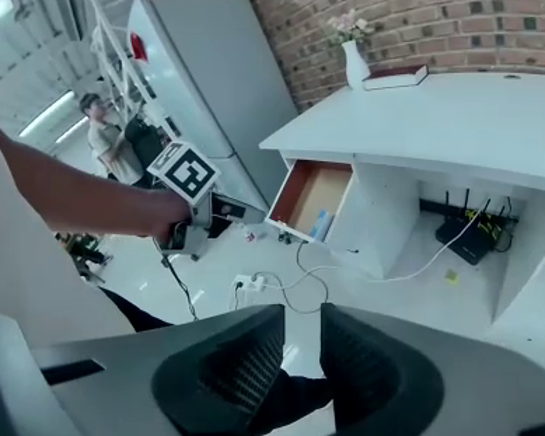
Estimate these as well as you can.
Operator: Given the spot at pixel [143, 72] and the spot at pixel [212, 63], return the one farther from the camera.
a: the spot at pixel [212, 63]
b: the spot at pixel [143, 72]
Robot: b
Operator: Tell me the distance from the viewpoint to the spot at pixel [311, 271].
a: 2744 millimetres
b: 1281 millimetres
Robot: b
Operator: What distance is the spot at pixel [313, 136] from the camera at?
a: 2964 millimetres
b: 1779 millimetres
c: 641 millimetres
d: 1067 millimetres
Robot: c
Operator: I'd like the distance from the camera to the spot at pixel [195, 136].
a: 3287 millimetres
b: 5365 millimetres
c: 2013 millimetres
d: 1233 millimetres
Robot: d
